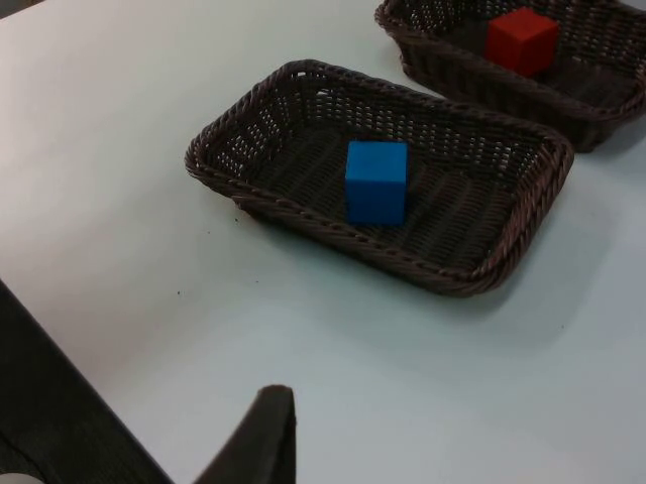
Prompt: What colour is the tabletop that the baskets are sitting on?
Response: White or very pale grey

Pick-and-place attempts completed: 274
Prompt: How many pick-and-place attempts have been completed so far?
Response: So far, 274 pick-and-place attempts have been completed.

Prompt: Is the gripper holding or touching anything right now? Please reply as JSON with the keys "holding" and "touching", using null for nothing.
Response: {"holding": null, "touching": null}

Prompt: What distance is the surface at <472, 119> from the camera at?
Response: Approximately 0.539 m

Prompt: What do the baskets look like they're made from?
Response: They seem to be made of dark brown woven wicker or a similar plastic weave.

